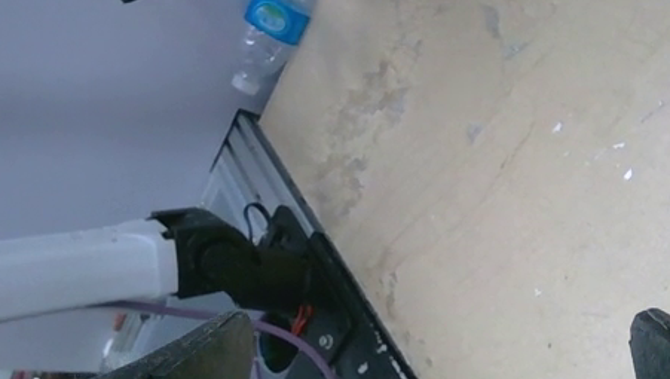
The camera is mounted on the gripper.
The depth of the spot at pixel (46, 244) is 52.8 cm.
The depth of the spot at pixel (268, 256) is 62.0 cm.
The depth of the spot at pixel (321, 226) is 67.0 cm.
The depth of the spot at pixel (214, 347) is 12.8 cm.
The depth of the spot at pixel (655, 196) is 36.8 cm.
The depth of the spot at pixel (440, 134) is 54.7 cm.
